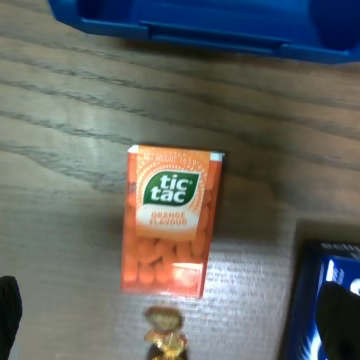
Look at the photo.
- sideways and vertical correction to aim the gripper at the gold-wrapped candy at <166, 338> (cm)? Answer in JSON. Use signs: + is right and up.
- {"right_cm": 0.0, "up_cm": -5.8}
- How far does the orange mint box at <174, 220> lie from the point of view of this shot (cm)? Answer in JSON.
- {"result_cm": 13.5}
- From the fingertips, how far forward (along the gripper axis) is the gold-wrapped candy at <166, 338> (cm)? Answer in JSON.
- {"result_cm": 3.1}
